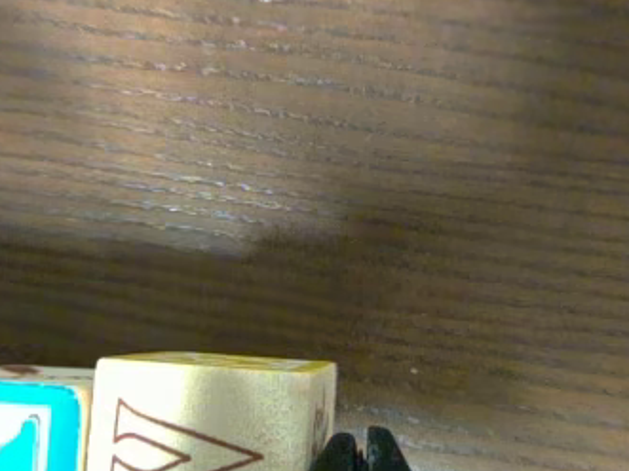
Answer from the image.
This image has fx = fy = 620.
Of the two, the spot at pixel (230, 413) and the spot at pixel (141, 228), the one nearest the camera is the spot at pixel (230, 413).
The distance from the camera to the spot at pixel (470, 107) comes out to 121 millimetres.
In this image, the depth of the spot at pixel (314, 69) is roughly 124 millimetres.
